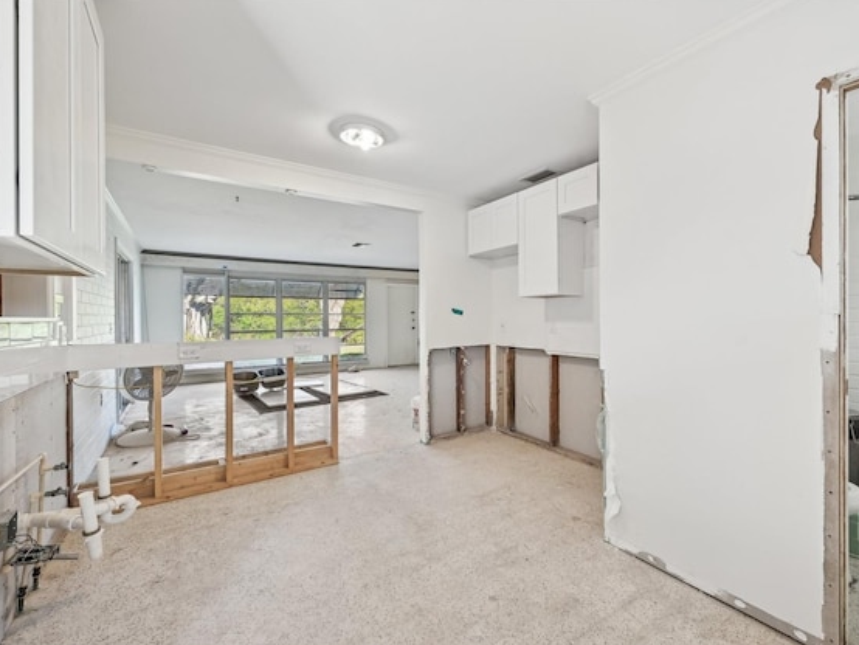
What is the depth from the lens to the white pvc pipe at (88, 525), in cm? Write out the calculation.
Edges: (82, 492), (99, 559)
Real span parallel to the image plane ≈ 24.4 cm
Span in pixels = √((99 - 82)² + (559 - 492)²) = 69 px
Focal length ≈ 410 px
Depth = focal length × real span / span in pixels = 410 × 24.4 / 69 = 145.0 cm
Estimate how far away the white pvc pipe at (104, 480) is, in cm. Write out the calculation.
Edges: (102, 457), (104, 498)
Real span parallel to the image plane ≈ 16.9 cm
Span in pixels = √((104 - 102)² + (498 - 457)²) = 41 px
Depth = focal length × real span / span in pixels = 410 × 16.9 / 41 = 169.0 cm
